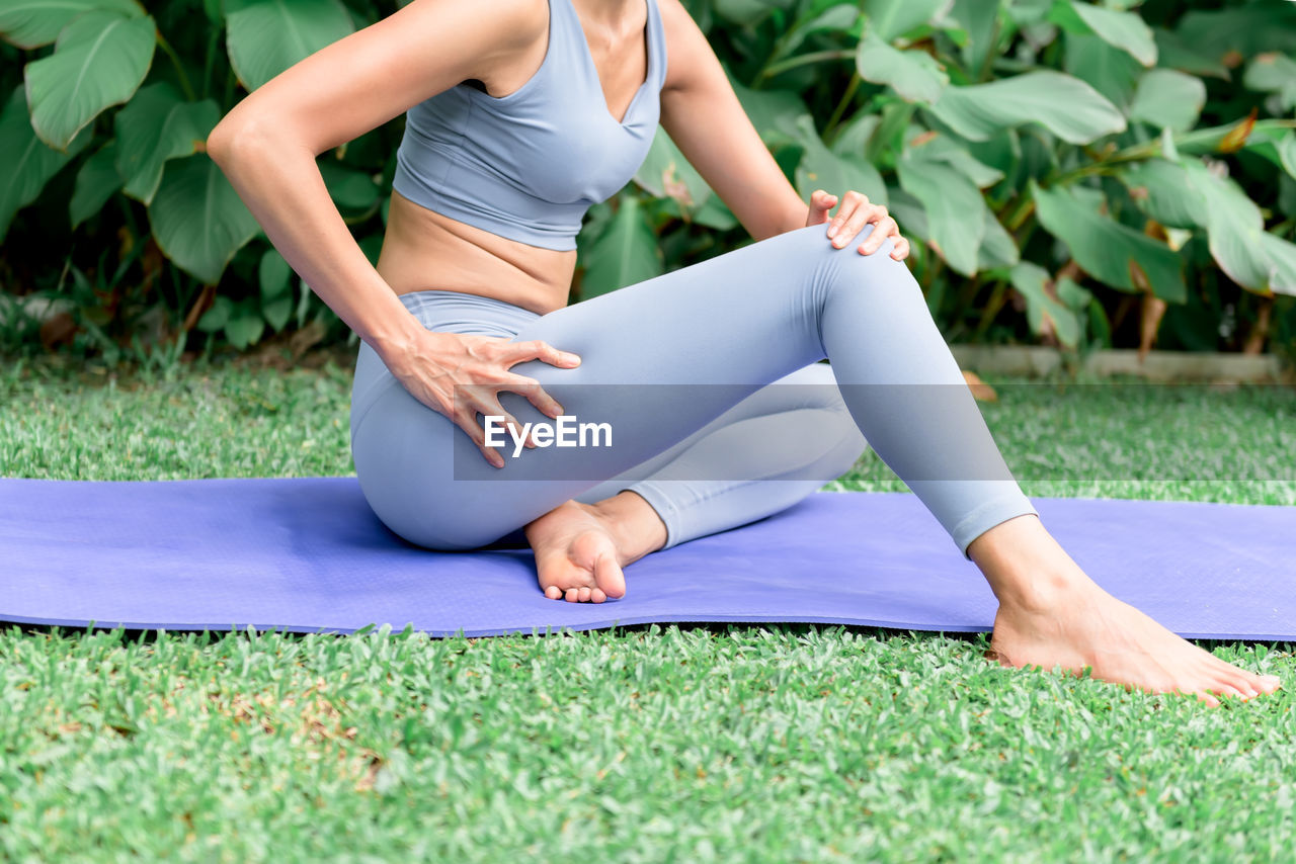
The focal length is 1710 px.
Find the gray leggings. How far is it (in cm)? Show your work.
Pixel: (699, 402)
Endpoints: (351, 433), (963, 381)
Apparent size = sqrt((963 - 351)^2 + (433 - 381)^2) = 614 px
True size: about 50.4 cm
Distance = focal length * true size / apparent size = 1710 * 50.4 / 614 = 140.4 cm
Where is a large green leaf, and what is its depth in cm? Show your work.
Pixel: (1031, 106)
Endpoints: (932, 106), (1119, 111)
Apparent size = sqrt((1119 - 932)^2 + (111 - 106)^2) = 187 px
True size: about 27.6 cm
Distance = focal length * true size / apparent size = 1710 * 27.6 / 187 = 252.4 cm
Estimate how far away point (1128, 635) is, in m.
1.325
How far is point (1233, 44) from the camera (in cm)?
311.3
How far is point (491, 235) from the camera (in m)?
1.515
